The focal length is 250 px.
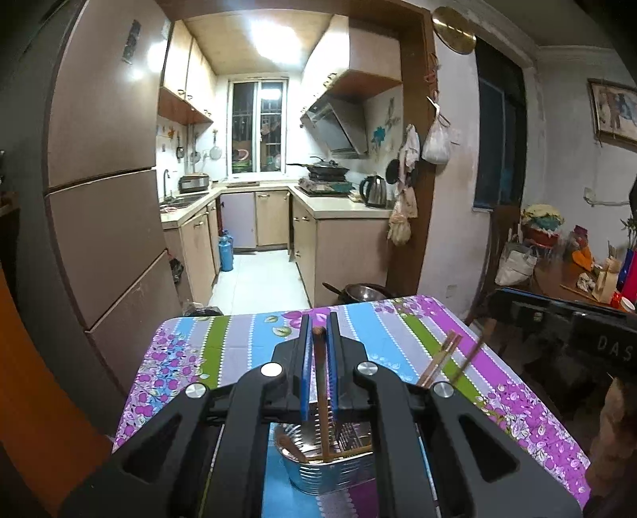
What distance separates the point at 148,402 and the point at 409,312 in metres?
0.636

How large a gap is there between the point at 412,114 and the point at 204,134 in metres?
2.522

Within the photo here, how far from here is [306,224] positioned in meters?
1.763

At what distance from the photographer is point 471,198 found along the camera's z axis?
1258mm

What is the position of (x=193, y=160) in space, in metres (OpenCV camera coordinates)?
(-1.594, -1.303, 2.589)

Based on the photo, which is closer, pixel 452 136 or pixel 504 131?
pixel 452 136

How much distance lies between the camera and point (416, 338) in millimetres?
512

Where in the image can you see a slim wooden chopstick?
(320,382)

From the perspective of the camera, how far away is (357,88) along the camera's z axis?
141.8cm

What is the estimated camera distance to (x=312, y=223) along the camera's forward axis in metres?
1.540

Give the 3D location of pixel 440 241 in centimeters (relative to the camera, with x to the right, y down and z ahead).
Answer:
(70.9, -13.0, 130.8)

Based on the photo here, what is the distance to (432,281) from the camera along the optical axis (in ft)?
4.644

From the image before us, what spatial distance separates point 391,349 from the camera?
0.479 metres

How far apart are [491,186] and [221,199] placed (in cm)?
261.1

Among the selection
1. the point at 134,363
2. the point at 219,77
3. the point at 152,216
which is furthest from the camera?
the point at 219,77

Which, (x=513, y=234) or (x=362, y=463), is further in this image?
(x=513, y=234)

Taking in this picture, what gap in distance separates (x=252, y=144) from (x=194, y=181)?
96.0 cm

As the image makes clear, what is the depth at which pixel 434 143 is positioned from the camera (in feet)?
3.340
